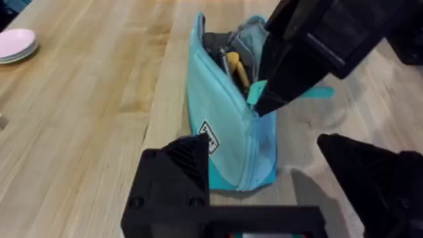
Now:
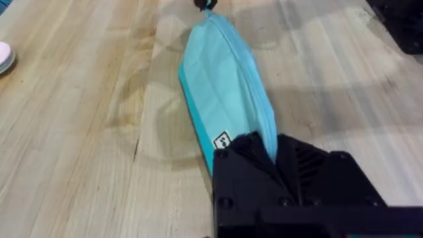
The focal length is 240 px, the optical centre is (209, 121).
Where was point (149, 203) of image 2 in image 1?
hidden
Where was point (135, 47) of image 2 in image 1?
[150, 43]
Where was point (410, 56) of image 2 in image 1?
[409, 66]
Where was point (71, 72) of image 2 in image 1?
[88, 61]
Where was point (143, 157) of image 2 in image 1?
[151, 140]
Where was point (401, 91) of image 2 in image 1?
[399, 98]
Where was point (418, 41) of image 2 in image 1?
[416, 53]
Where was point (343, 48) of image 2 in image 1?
hidden
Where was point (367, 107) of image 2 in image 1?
[365, 110]
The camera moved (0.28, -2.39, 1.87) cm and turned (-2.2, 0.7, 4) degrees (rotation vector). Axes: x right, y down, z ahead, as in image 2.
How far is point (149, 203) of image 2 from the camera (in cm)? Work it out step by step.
Match in image 1: hidden, so can't triangulate
Estimated depth ~ 25.1 cm
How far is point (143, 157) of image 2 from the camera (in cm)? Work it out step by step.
Match in image 1: (151, 140)
Lens distortion: small
Corrected for the turn = (151, 140) rotated by (2.2, -0.7, -4) degrees = (149, 135)
Shift in y = 135 - 157 = -22 px
Pixels from centre = 135 - 121 = 14 px
Depth = (focal length * move down - pixels from centre * move ahead) / shift = (240 * (-2.39) - 14 * 1.87) / (-22) = (-573.6 - 26.18) / (-22) = -599.78 / (-22) = 27.3 cm
